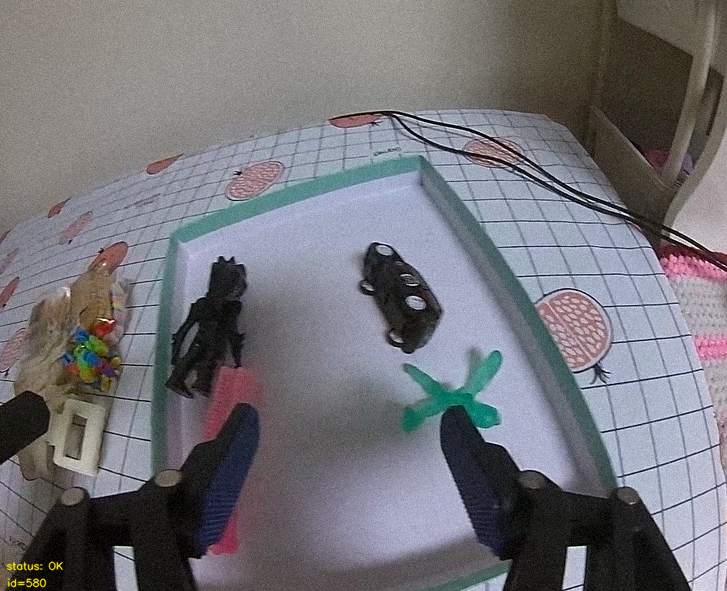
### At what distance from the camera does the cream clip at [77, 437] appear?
Around 170 millimetres.

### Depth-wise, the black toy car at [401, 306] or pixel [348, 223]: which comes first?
The black toy car at [401, 306].

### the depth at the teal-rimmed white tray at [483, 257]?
Around 232 millimetres.

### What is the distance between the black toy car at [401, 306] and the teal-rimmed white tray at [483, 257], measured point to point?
Around 77 millimetres.

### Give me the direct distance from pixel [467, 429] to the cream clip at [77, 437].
Around 249 millimetres.

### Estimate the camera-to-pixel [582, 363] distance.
Around 190 millimetres.

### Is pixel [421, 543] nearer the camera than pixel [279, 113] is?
Yes.

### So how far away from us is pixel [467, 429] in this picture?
Around 91 millimetres.

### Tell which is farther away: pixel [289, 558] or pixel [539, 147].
Pixel [539, 147].

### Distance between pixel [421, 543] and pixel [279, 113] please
Around 513 millimetres.

